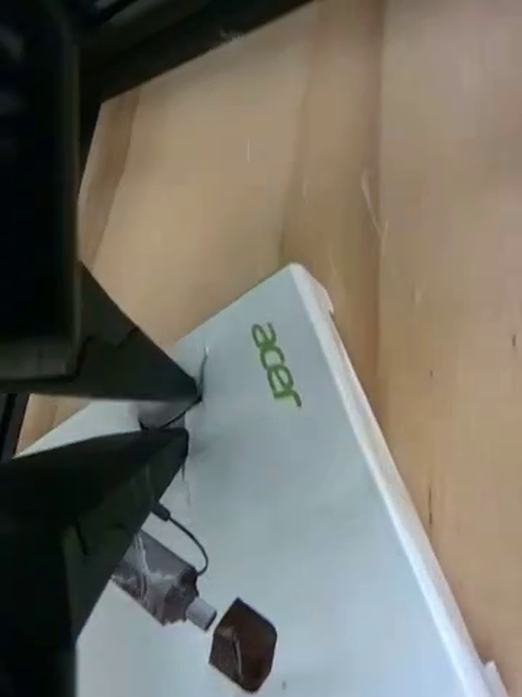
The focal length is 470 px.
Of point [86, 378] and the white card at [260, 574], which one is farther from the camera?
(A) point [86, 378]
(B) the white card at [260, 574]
(B)
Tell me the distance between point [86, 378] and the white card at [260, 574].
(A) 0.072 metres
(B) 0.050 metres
(B)
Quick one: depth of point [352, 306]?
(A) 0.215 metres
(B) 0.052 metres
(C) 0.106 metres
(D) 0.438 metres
(C)
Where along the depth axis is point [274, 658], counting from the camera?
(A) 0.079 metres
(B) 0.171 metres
(A)
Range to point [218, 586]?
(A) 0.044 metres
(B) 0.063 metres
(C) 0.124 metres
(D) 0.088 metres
(D)
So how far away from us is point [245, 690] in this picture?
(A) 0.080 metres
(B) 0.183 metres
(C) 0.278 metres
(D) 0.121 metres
(A)
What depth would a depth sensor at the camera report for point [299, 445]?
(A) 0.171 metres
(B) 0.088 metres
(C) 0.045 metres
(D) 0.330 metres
(B)
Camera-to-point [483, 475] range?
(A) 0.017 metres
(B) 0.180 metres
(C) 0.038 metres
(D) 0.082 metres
(D)
